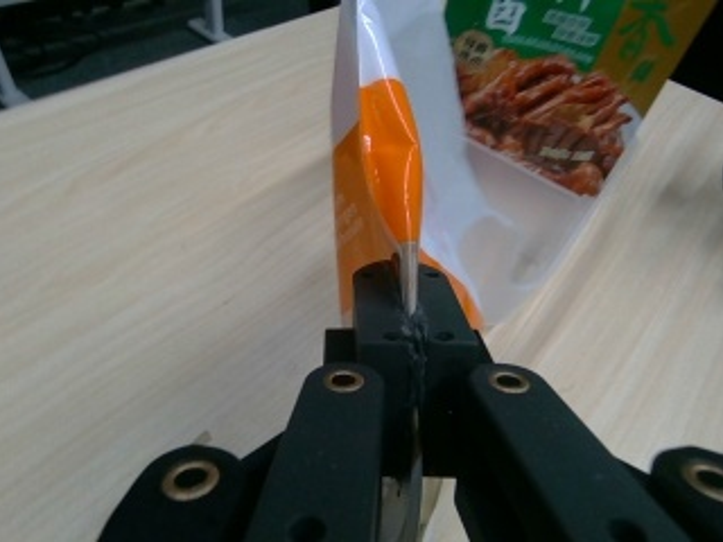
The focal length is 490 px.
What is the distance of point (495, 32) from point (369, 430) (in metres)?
0.305

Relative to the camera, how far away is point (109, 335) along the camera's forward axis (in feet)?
0.854

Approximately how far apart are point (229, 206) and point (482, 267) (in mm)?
176

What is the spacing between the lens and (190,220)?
0.321 m

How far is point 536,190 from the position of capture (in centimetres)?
38.3

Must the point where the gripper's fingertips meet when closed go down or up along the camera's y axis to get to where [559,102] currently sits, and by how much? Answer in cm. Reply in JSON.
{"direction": "up", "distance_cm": 12.1}

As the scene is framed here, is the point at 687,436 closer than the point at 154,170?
Yes

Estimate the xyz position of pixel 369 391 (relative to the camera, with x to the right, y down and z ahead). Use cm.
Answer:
(0.1, 1.7, 7.0)

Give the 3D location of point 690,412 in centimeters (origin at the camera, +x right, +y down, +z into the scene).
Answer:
(18.9, 8.1, 28.4)

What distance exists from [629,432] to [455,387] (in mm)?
240

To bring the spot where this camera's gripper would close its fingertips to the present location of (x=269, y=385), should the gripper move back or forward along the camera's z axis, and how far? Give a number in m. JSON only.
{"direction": "forward", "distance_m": 0.141}

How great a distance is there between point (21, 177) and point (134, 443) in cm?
21.7

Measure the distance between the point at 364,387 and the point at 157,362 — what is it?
8.45 inches

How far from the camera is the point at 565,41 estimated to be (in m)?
0.306

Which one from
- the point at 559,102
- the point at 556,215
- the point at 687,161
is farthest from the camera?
the point at 687,161

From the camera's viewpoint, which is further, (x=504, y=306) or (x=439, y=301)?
(x=504, y=306)

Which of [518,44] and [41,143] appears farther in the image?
[41,143]

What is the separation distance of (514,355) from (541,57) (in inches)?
7.43

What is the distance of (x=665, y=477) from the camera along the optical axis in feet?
0.188

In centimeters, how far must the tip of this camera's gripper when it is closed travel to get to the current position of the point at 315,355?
16.6

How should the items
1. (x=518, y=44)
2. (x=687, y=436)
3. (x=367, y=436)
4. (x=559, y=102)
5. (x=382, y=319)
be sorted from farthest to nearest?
(x=559, y=102), (x=518, y=44), (x=687, y=436), (x=382, y=319), (x=367, y=436)

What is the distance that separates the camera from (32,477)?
210mm

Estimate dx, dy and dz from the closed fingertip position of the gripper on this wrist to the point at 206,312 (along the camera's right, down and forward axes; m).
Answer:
(-0.096, 0.016, 0.165)

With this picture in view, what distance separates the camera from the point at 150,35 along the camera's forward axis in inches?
70.54

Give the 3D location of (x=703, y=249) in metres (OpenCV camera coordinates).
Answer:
(0.265, -0.017, 0.382)

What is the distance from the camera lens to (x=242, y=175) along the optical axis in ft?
1.179

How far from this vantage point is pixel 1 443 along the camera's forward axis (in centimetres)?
21.7
